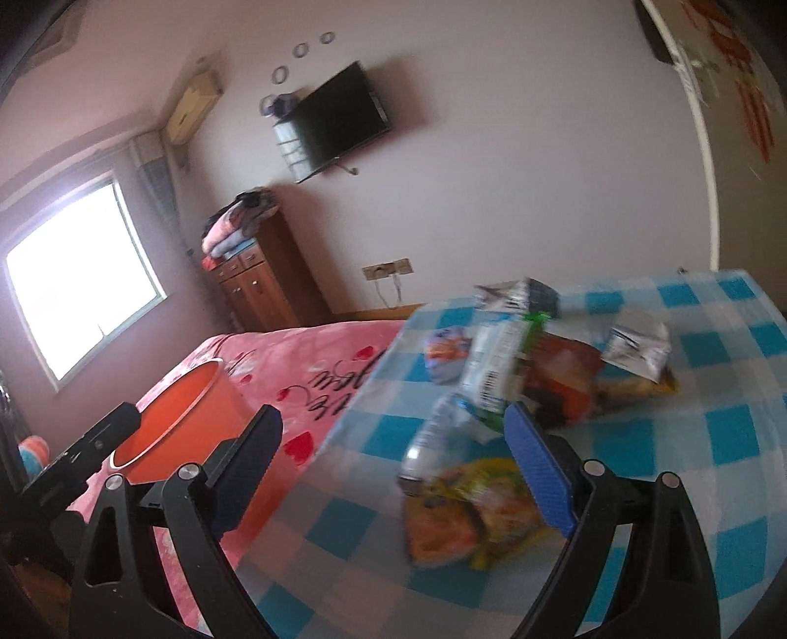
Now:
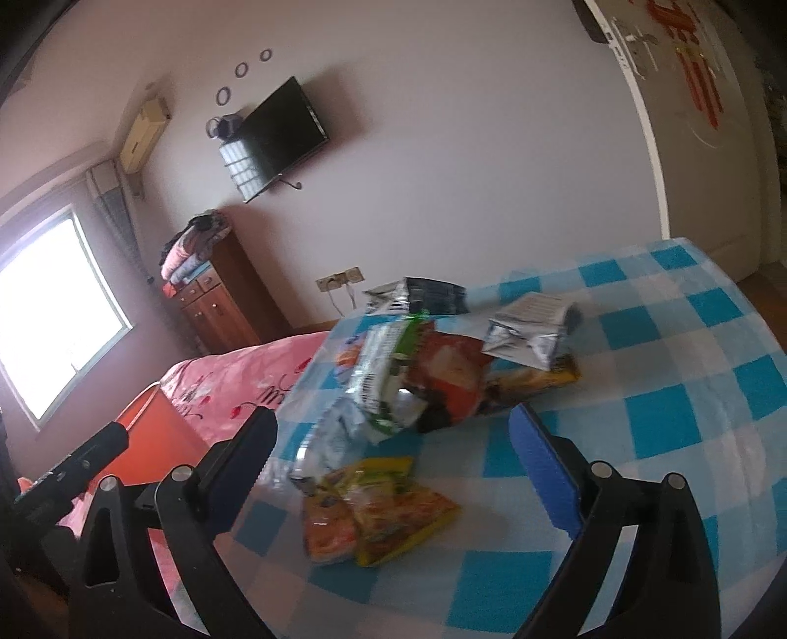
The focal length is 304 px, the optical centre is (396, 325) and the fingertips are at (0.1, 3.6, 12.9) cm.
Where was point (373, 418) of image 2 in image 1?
[489, 416]
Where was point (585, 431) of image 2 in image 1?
[674, 439]
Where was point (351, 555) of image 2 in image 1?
[466, 558]
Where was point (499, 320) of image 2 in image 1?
[621, 330]
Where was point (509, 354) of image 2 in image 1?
[625, 364]
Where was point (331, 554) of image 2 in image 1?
[442, 558]
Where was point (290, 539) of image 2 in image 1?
[383, 541]
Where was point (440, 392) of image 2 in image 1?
[557, 394]
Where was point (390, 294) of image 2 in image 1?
[505, 292]
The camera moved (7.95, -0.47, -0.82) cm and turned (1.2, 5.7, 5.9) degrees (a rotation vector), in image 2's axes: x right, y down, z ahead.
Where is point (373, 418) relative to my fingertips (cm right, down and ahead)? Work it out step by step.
Match in image 1: (489, 416)
Lens distortion: too large to triangulate
Estimated depth ≈ 24.6 cm
Right of the camera ≈ -1.9 cm
Down from the camera ≈ 7.7 cm
Offset = (right, down, depth) - fingertips = (-1.9, 7.7, 24.6) - (0.1, 3.6, 12.9) = (-2.0, 4.1, 11.7) cm
Is that point where the fingertips would close? no
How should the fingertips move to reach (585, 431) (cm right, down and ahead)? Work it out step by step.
Match in image 1: (674, 439)
Lens distortion: too large to triangulate
Estimated depth ≈ 18.1 cm
Right of the camera ≈ 13.8 cm
Down from the camera ≈ 7.8 cm
Offset = (right, down, depth) - fingertips = (13.8, 7.8, 18.1) - (0.1, 3.6, 12.9) = (13.7, 4.2, 5.2) cm
Is that point where the fingertips would close? no
